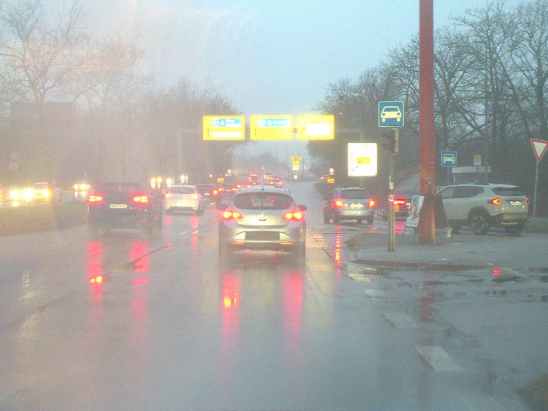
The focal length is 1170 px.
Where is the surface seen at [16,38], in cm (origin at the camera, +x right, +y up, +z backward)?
(-1289, 829, -5880)

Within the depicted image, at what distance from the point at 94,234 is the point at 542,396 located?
24.4 meters

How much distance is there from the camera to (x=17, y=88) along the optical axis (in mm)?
56267

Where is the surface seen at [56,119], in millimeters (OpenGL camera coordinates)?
(-11089, 4366, -59758)

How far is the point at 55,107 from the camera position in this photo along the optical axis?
198 ft

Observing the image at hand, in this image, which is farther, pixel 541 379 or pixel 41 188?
pixel 41 188

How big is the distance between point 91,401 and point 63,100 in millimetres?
53965

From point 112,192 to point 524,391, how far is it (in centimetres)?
2449

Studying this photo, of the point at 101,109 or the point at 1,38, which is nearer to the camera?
the point at 1,38

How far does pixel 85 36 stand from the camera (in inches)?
2295

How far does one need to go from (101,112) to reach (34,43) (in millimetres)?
11376

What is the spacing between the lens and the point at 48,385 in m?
8.96

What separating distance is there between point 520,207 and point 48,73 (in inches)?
1211

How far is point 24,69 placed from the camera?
58.7m

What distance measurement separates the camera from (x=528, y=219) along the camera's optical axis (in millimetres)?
36216

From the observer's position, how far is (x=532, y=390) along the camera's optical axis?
345 inches

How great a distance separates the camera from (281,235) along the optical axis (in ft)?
75.0

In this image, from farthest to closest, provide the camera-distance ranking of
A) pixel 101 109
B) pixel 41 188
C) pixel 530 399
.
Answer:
1. pixel 41 188
2. pixel 101 109
3. pixel 530 399

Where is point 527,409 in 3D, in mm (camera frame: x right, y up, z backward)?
(1795, -1434, -8299)

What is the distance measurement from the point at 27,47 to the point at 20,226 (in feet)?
89.3

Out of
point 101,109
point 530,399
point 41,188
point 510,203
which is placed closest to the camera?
point 530,399

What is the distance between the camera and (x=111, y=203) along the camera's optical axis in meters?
32.3

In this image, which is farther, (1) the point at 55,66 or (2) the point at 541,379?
(1) the point at 55,66
